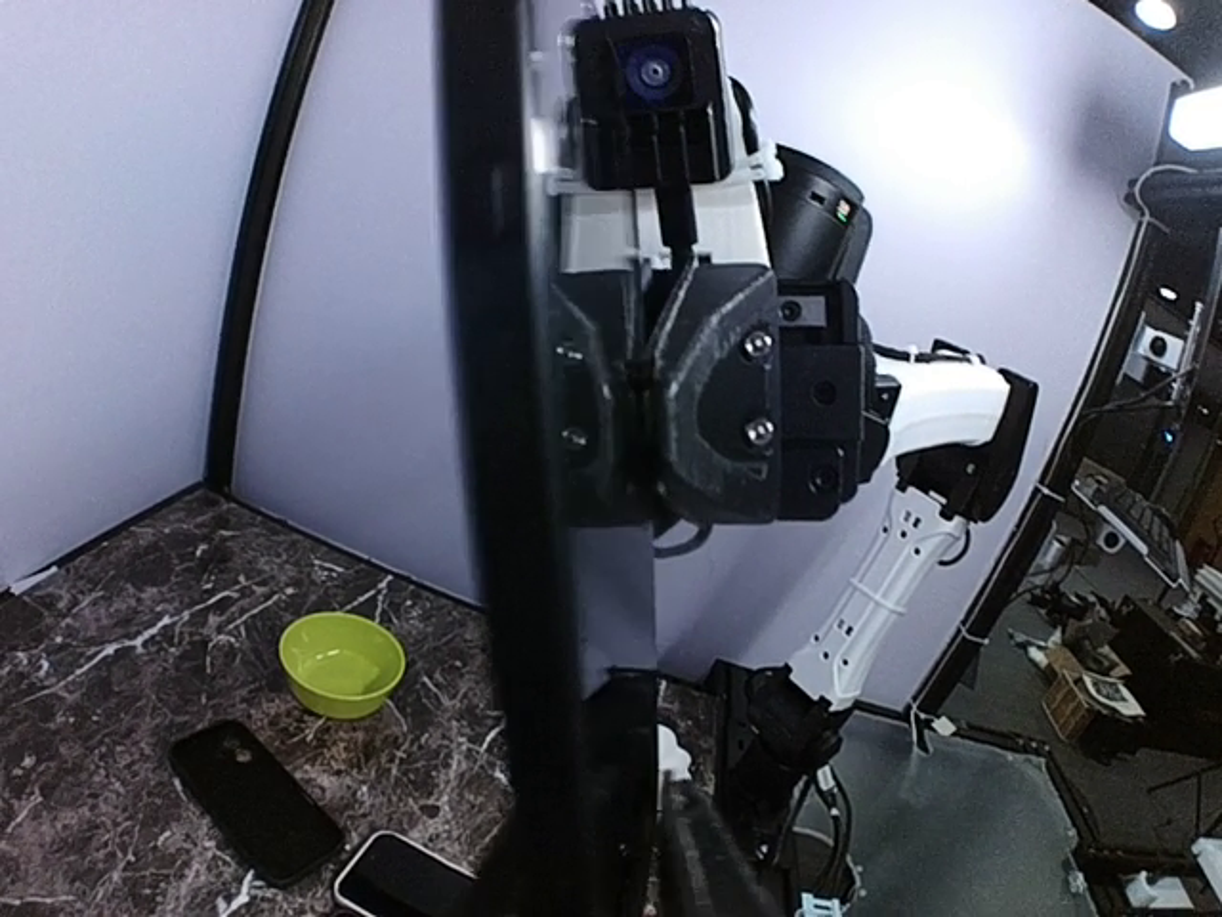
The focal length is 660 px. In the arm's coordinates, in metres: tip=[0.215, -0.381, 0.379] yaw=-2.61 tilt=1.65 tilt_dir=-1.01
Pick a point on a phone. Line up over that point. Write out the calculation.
Phone: pixel (270, 820)
Spot straight below the gripper: below the image
Gap right in the image ≈ -0.142 m
Gap up in the image ≈ 0.212 m
Image right, in the arm's axes = (cos(yaw), sin(yaw)) = (cos(-2.61), sin(-2.61)) = (-0.862, -0.507)
Image up, in the arm's axes = (-sin(yaw), cos(yaw)) = (0.507, -0.862)
Move = gap right × image right + gap up × image up = -0.142 × (-0.862, -0.507) + 0.212 × (0.507, -0.862) = (0.230, -0.111) m
Goal = tip + move = (0.215, -0.381) + (0.230, -0.111) = (0.445, -0.492) m
Distance to move = √(0.230² + (-0.111)²) = 0.255 m
Lined up already (within 0.02 m)? 0.255 ≥ 0.02, so no
